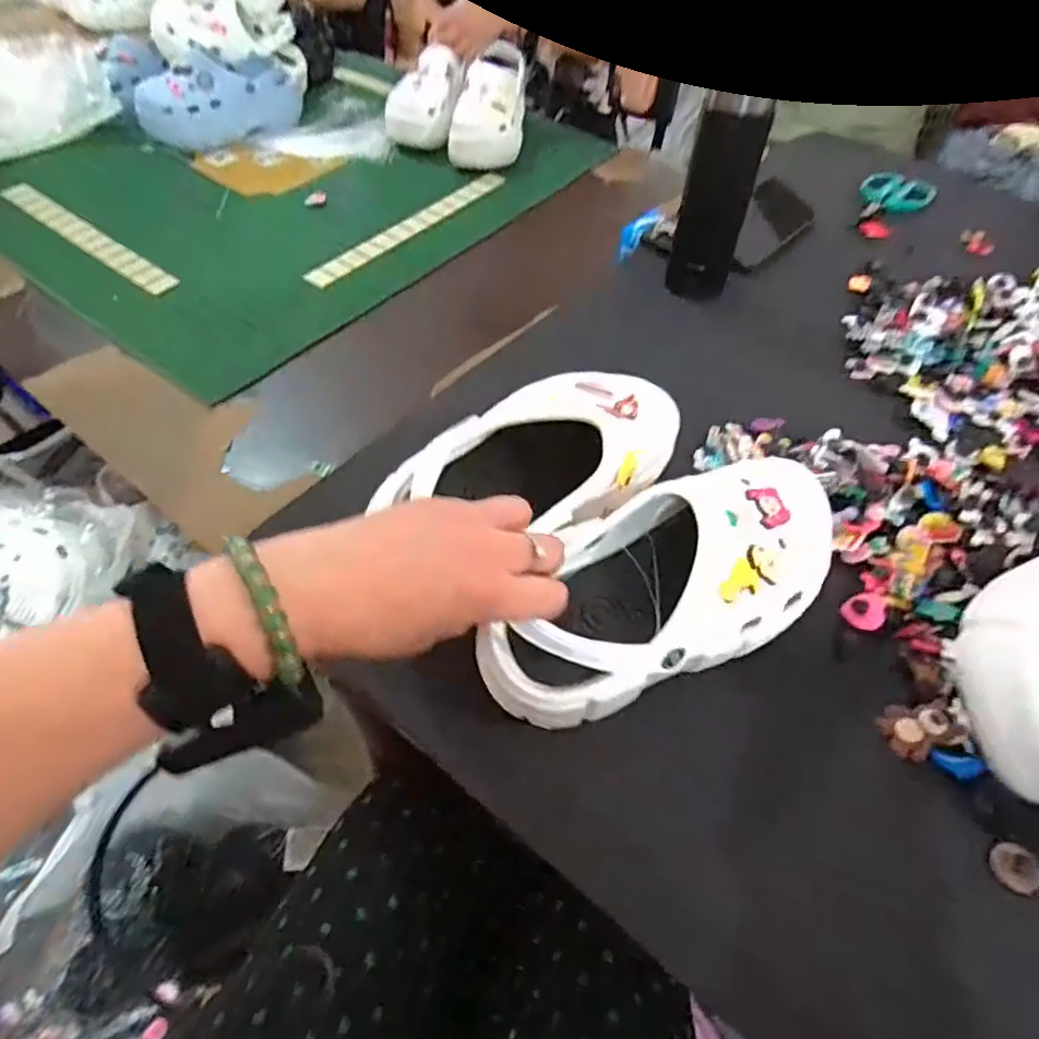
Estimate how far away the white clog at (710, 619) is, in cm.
38.6
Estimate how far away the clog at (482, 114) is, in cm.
106.5
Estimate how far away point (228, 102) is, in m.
1.052
